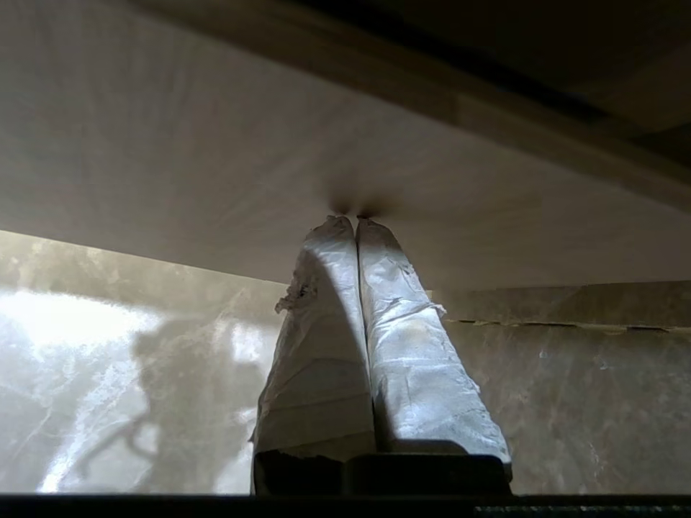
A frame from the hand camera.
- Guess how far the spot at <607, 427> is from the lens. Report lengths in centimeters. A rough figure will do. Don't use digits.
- twenty-three centimetres
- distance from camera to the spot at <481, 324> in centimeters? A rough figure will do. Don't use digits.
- thirty-two centimetres
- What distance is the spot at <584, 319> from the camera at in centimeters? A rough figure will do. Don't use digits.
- twenty-five centimetres
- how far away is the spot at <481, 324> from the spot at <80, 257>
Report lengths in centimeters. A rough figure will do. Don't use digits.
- thirty-nine centimetres
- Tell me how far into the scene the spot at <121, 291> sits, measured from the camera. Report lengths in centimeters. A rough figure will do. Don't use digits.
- forty-seven centimetres
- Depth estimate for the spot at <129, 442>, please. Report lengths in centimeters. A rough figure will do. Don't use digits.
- forty-six centimetres
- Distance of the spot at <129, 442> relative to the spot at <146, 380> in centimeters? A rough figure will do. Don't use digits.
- six centimetres
